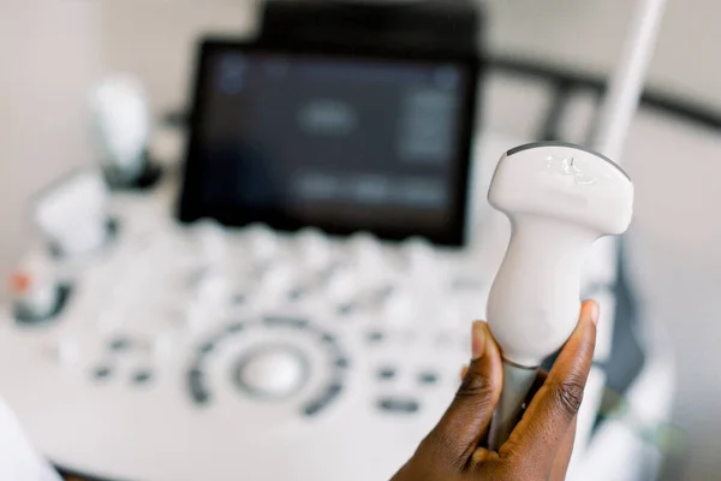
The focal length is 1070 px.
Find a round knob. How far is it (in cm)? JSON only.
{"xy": [272, 372], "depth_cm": 83.5}
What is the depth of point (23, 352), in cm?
87.7
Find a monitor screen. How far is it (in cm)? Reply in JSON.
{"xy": [332, 141], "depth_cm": 99.9}
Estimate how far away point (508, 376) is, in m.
0.66
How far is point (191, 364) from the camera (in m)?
0.86
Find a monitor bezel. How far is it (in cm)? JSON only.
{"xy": [333, 227], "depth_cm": 99.8}
